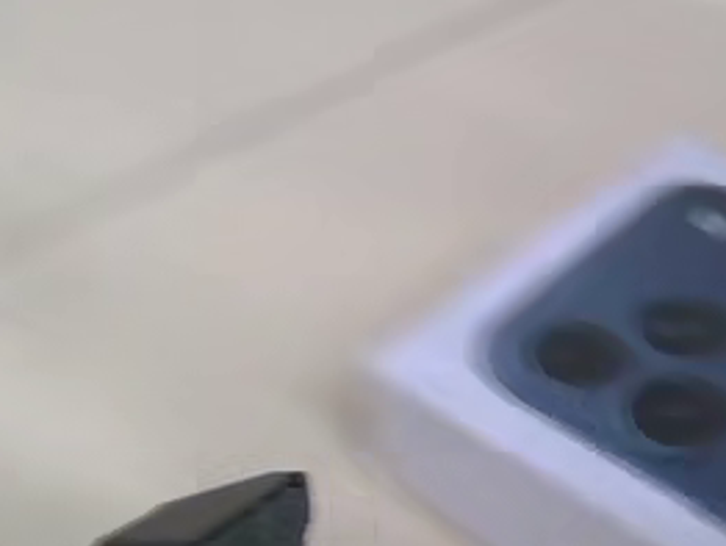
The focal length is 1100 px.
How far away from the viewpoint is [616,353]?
0.182 metres

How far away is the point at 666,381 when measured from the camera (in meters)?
0.175

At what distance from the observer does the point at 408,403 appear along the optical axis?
0.579ft

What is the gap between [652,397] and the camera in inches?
6.78

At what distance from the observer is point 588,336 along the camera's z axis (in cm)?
18.5

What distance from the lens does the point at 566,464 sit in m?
0.161

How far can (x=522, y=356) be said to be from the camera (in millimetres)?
182

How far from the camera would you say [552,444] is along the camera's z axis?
6.47 inches

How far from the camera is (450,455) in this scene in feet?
0.570
